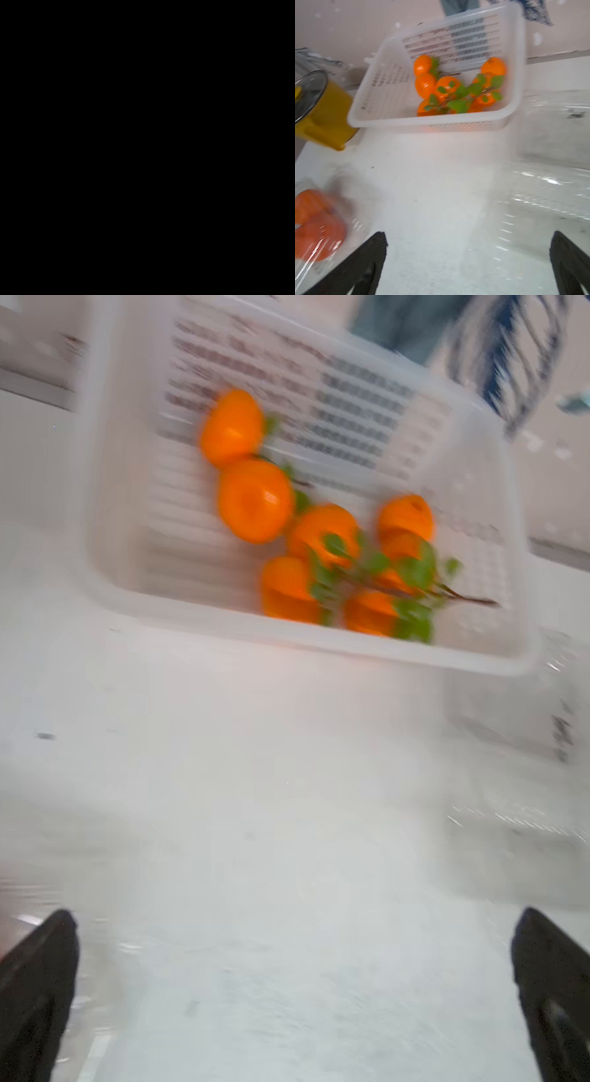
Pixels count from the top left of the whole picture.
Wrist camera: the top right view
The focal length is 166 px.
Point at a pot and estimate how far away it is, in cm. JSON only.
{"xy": [322, 120], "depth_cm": 39.5}
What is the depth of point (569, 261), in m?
0.078
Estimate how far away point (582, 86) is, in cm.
32.9
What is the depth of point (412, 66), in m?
0.480
